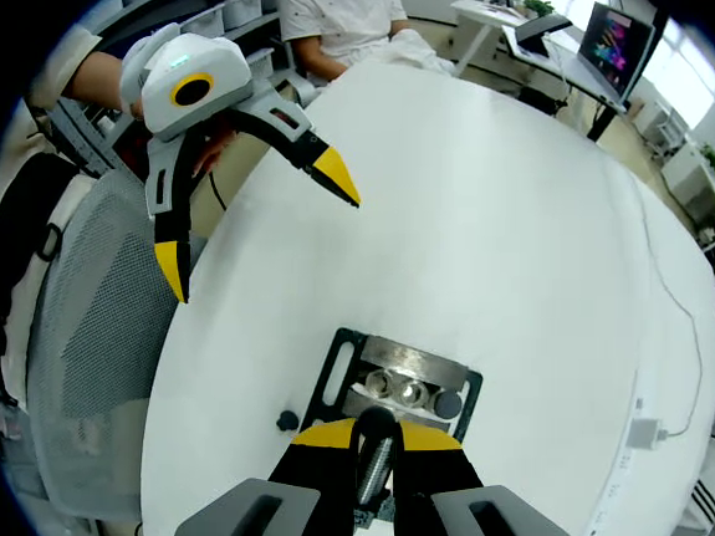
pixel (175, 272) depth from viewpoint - 15.9 cm
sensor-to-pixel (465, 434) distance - 18.0 cm
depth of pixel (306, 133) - 17.2 cm
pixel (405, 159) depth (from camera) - 30.1 cm
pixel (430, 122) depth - 33.3 cm
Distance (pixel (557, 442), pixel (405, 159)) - 36.7 cm
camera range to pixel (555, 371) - 19.7 cm
